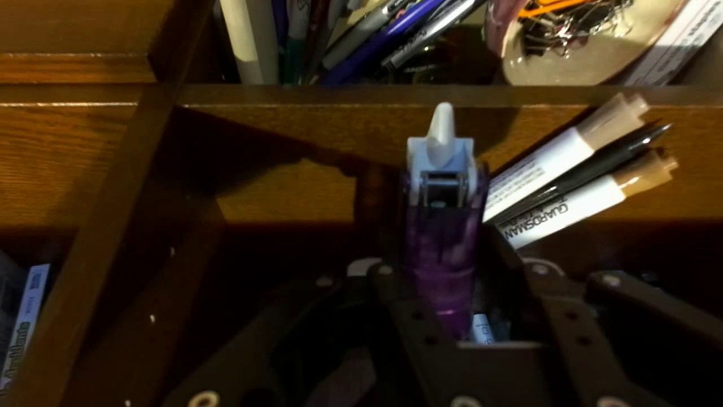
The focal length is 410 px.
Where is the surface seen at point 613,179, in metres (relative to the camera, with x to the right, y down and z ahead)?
(0.128, -0.014, 0.213)

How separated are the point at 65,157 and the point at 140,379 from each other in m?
0.126

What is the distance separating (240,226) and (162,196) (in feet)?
0.298

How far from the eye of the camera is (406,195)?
15.0cm

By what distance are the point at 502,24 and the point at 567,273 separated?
0.205 metres

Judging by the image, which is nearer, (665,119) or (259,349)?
(259,349)

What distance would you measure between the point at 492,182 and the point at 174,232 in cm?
16.3

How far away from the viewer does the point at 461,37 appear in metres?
0.276

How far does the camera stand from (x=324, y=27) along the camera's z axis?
26.9 cm

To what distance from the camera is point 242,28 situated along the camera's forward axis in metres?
0.204

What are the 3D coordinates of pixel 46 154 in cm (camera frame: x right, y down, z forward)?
(-16.0, -2.6, 20.9)

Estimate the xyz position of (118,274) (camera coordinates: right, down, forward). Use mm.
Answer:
(-83, 23, 140)

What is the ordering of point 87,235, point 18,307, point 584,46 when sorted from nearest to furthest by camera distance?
1. point 87,235
2. point 584,46
3. point 18,307

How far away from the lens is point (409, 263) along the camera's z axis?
158 millimetres

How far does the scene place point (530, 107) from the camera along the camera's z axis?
0.190 m

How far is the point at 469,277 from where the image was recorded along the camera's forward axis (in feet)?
0.533

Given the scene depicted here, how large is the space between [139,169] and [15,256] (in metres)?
0.203

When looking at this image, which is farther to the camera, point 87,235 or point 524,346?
point 87,235

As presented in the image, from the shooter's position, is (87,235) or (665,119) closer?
(87,235)

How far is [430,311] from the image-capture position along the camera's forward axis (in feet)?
0.327

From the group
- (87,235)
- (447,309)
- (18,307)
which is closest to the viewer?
(87,235)

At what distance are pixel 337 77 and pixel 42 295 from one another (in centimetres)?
24.8

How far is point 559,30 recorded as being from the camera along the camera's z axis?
0.812ft
